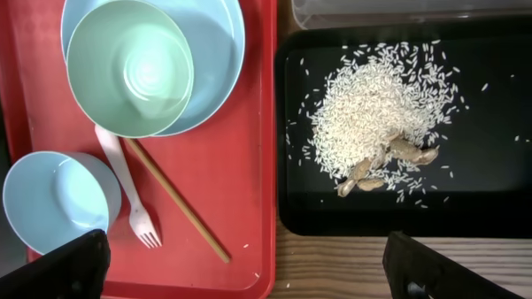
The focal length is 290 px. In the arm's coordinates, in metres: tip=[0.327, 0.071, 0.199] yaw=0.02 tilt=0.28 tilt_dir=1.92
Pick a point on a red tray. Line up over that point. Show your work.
Red tray: at (262, 157)
Where the gripper would land: (265, 140)
Error right in the image: about -0.003 m
Error up in the image: about -0.019 m
Image right, in the arm's axes = (cos(yaw), sin(yaw)) = (cos(0.02), sin(0.02)) = (1.000, 0.020)
Image up, in the arm's axes = (-sin(yaw), cos(yaw)) = (-0.020, 1.000)
Move = error right * image right + error up * image up = -0.003 * (1.000, 0.020) + (-0.019) * (-0.020, 1.000) = (-0.003, -0.019) m
New position = tip + move = (0.327, 0.071) + (-0.003, -0.019) = (0.324, 0.052) m
Distance to move = sqrt((-0.003)^2 + (-0.019)^2) = 0.019 m
Lined up before moving (within 0.02 m)? 0.019 < 0.02, so yes
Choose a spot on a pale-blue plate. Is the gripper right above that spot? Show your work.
Pale-blue plate: at (222, 34)
Where the gripper would land: (265, 140)
Error right in the image: about -0.043 m
Error up in the image: about 0.105 m
Image right, in the arm's axes = (cos(yaw), sin(yaw)) = (cos(0.02), sin(0.02)) = (1.000, 0.020)
Image up, in the arm's axes = (-sin(yaw), cos(yaw)) = (-0.020, 1.000)
Move = error right * image right + error up * image up = -0.043 * (1.000, 0.020) + 0.105 * (-0.020, 1.000) = (-0.045, 0.104) m
New position = tip + move = (0.327, 0.071) + (-0.045, 0.104) = (0.282, 0.175) m
Distance to move = sqrt((-0.045)^2 + 0.104^2) = 0.113 m
Lined up (within 0.02 m)? 0.113 >= 0.02, so no
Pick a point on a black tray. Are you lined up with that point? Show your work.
Black tray: at (497, 201)
Where the gripper would land: (265, 140)
Error right in the image: about 0.231 m
Error up in the image: about -0.057 m
Image right, in the arm's axes = (cos(yaw), sin(yaw)) = (cos(0.02), sin(0.02)) = (1.000, 0.020)
Image up, in the arm's axes = (-sin(yaw), cos(yaw)) = (-0.020, 1.000)
Move = error right * image right + error up * image up = 0.231 * (1.000, 0.020) + (-0.057) * (-0.020, 1.000) = (0.232, -0.052) m
New position = tip + move = (0.327, 0.071) + (0.232, -0.052) = (0.559, 0.019) m
Distance to move = sqrt(0.232^2 + (-0.052)^2) = 0.238 m
Lined up (within 0.02 m)? 0.238 >= 0.02, so no
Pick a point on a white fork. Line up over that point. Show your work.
White fork: at (128, 193)
Where the gripper would land: (265, 140)
Error right in the image: about -0.155 m
Error up in the image: about -0.066 m
Image right, in the arm's axes = (cos(yaw), sin(yaw)) = (cos(0.02), sin(0.02)) = (1.000, 0.020)
Image up, in the arm's axes = (-sin(yaw), cos(yaw)) = (-0.020, 1.000)
Move = error right * image right + error up * image up = -0.155 * (1.000, 0.020) + (-0.066) * (-0.020, 1.000) = (-0.154, -0.069) m
New position = tip + move = (0.327, 0.071) + (-0.154, -0.069) = (0.173, 0.002) m
Distance to move = sqrt((-0.154)^2 + (-0.069)^2) = 0.169 m
Lined up before moving (within 0.02 m)? 0.169 >= 0.02, so no
